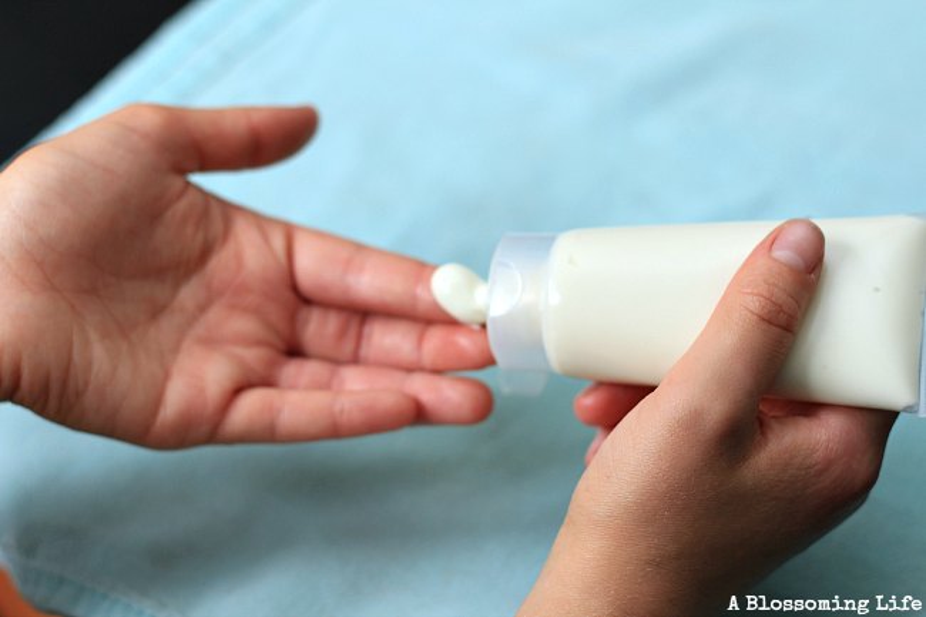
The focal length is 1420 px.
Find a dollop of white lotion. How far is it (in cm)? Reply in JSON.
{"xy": [460, 292], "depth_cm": 37.0}
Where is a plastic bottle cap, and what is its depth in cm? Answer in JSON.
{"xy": [519, 305], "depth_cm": 33.8}
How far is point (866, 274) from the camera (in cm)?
30.0
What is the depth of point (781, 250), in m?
0.298
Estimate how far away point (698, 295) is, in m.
0.314
